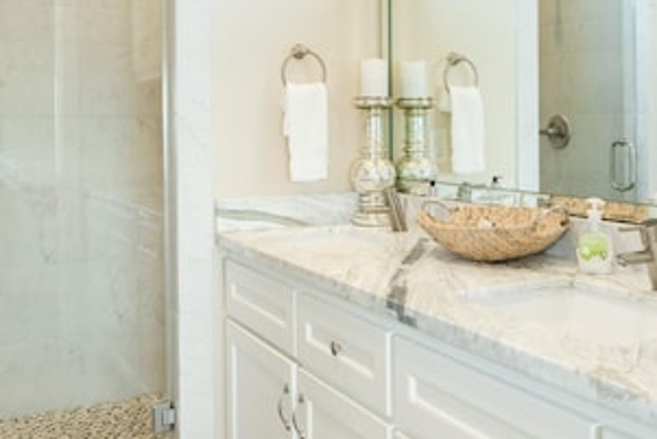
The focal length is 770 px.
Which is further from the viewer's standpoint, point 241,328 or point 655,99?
point 241,328

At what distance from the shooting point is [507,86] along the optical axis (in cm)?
215

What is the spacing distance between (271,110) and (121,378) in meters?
1.08

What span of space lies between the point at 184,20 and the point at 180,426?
123 cm

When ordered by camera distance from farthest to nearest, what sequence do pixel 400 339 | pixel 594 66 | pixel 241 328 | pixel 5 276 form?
pixel 5 276
pixel 241 328
pixel 594 66
pixel 400 339

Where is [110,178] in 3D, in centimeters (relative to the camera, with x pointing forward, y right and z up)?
(279, -76, 16)

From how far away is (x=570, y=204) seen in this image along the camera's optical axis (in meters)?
1.94

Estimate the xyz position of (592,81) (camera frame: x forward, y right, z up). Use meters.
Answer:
(1.82, 0.65, 0.34)

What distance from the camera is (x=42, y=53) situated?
2662 millimetres

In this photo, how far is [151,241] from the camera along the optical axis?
2650mm

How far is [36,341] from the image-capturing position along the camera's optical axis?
284cm

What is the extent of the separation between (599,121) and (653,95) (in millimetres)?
189

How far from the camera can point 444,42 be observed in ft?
7.83

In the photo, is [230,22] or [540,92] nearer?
[540,92]

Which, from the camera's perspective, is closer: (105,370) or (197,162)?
(197,162)

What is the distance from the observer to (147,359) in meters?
2.71

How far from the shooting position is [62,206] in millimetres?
2796

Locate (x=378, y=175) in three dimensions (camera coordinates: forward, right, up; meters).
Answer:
(2.52, 0.17, 0.15)

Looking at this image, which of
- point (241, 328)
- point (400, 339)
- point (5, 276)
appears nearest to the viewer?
point (400, 339)

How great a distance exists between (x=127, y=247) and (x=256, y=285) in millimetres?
793

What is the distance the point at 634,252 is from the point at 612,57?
48cm

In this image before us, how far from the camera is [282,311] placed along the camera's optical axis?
6.54 ft

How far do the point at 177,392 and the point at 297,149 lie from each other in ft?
2.68
